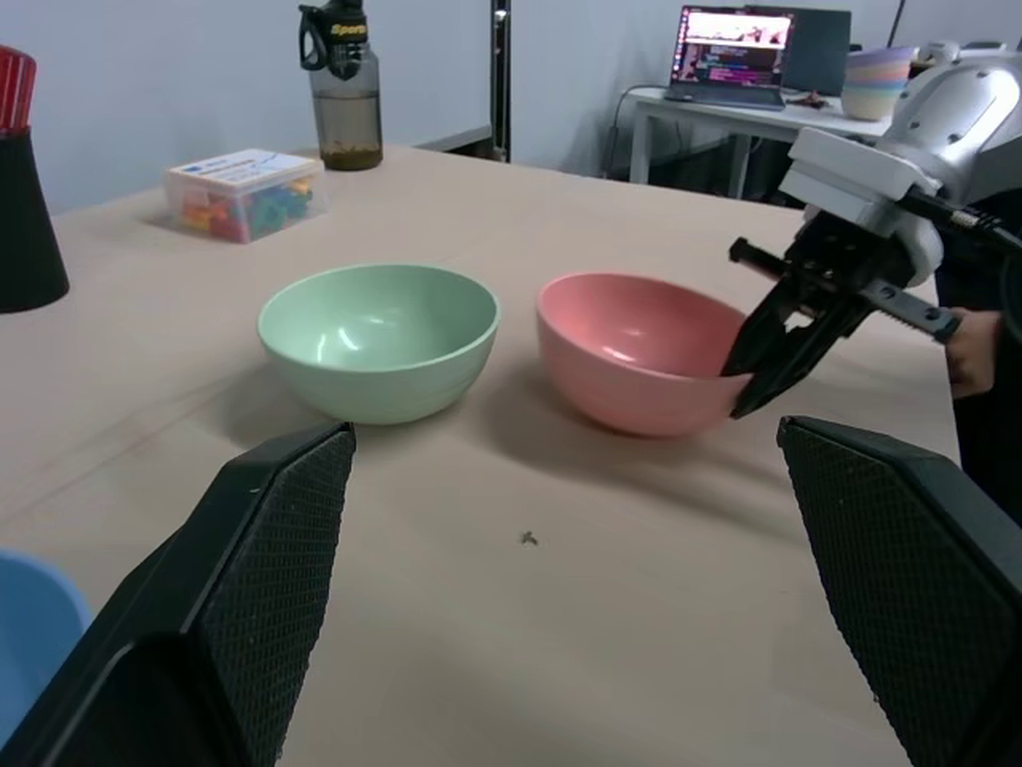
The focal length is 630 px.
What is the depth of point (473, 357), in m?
0.32
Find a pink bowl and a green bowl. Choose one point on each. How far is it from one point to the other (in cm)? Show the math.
Pink bowl: at (633, 347), depth ~ 39.7 cm
Green bowl: at (377, 344), depth ~ 39.5 cm
Gap in the image plane ~ 16.0 cm
Depth gap = 39.7 - 39.5 = 0.2 cm
Distance = sqrt(gap in the image plane**2 + depth gap**2) = sqrt(16.0**2 + 0.2**2) = 16.0 cm
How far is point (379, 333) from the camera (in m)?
0.40
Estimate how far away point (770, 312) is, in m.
0.31
